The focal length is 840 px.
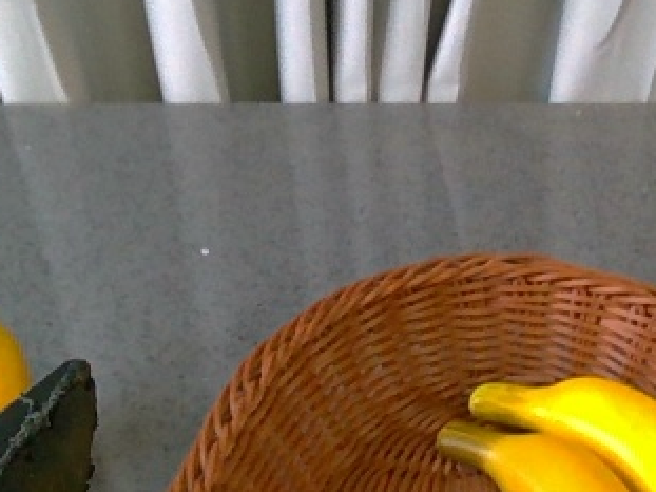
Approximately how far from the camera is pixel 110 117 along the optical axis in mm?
682

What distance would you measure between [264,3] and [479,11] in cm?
17.2

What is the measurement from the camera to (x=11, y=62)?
2.251 ft

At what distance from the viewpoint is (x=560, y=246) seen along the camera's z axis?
511 millimetres

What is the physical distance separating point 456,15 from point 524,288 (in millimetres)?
300

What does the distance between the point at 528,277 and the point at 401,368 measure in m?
0.072

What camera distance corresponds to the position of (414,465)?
1.197 ft

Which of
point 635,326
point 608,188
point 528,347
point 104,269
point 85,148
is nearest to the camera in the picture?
point 635,326

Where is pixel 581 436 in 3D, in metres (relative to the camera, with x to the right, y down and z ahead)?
(0.102, 0.076, 0.336)

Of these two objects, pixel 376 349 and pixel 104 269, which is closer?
pixel 376 349

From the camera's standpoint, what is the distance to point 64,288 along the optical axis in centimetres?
50.3

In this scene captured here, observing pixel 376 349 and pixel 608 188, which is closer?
pixel 376 349

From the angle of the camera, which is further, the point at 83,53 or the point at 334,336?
the point at 83,53

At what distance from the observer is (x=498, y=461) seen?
1.103 feet

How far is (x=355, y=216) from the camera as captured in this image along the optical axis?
0.549 m

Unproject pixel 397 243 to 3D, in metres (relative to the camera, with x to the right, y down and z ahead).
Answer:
(0.044, -0.002, 0.523)

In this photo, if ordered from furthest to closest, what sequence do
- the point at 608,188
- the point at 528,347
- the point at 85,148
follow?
the point at 85,148 > the point at 608,188 > the point at 528,347

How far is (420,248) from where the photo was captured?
1.696 ft

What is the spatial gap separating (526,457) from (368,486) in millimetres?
70

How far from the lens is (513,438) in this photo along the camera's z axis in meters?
0.344

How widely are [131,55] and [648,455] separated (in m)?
0.546

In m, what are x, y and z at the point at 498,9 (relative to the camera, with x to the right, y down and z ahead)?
(0.131, -0.181, 0.628)
